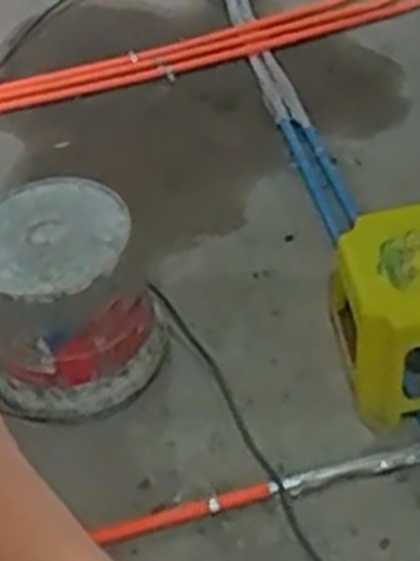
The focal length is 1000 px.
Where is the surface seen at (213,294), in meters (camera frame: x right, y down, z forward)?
(0.007, 0.021, 1.696)

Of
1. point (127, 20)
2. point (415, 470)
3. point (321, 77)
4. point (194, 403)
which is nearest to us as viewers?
point (415, 470)

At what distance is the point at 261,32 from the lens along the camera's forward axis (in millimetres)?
2181

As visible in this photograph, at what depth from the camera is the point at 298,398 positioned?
154.2 centimetres

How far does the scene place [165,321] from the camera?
161.9 centimetres

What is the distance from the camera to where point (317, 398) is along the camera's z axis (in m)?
1.53

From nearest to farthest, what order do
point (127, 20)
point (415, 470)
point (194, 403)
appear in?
point (415, 470)
point (194, 403)
point (127, 20)

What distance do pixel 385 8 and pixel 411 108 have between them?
1.035 feet

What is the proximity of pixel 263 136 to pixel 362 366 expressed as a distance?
0.66 metres

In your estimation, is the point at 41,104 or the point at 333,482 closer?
the point at 333,482

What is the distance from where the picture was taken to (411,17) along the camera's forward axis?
2162 millimetres

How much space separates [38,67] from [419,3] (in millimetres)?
882

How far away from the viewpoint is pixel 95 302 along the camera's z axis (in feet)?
4.80

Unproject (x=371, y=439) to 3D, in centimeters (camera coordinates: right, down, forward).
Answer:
(23.3, 22.5, 147.9)

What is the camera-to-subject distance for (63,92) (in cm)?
217.4

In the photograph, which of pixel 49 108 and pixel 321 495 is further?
pixel 49 108

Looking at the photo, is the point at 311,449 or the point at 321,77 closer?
the point at 311,449

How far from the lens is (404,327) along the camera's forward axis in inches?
53.69

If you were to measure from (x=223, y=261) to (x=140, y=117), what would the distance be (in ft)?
1.54

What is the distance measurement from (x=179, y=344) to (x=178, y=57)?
2.658 feet

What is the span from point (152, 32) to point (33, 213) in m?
0.94

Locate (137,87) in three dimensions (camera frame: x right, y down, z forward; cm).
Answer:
(-15.5, -41.1, 210.4)

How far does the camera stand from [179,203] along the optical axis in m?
1.87
